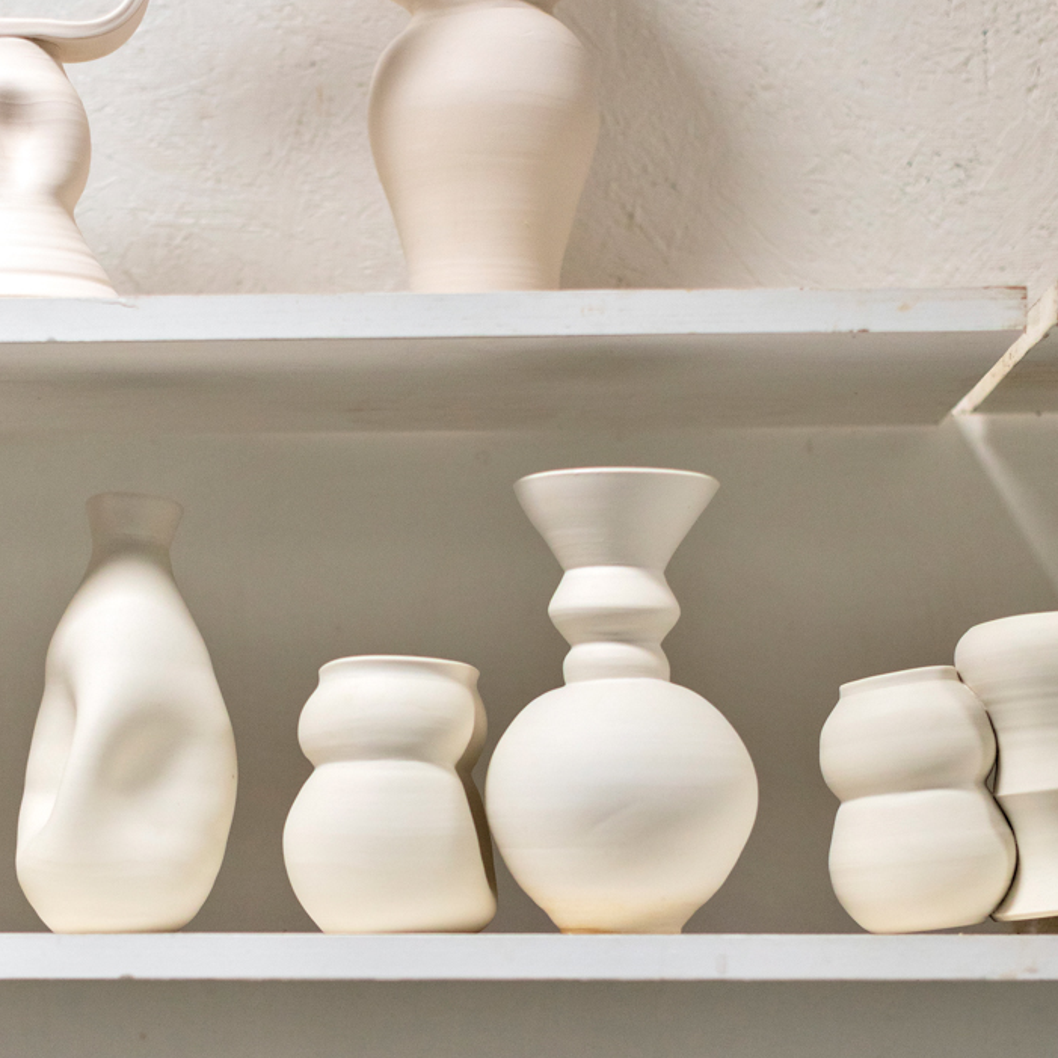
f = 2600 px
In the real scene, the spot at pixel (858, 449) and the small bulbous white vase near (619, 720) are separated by 28 centimeters, point to point.
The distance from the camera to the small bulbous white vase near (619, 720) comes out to 117 centimeters.
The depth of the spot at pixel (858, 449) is 136 centimeters.
